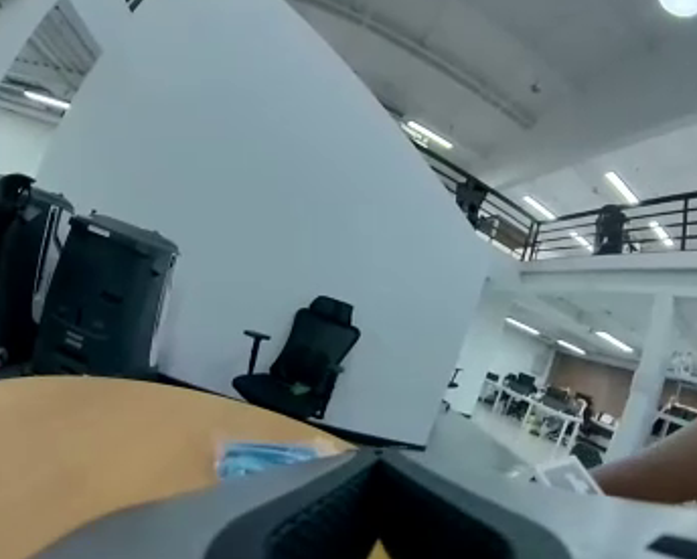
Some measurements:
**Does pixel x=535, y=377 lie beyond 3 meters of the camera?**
yes

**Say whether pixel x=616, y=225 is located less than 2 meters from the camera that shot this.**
no

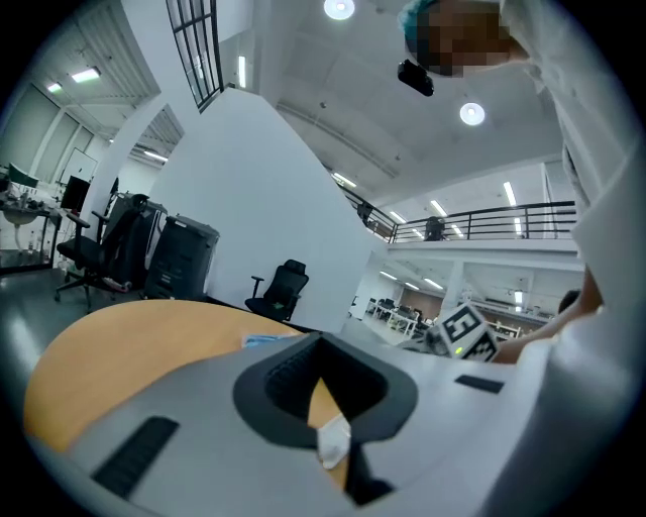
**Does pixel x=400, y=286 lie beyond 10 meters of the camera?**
no

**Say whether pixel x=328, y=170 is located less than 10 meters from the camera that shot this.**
yes

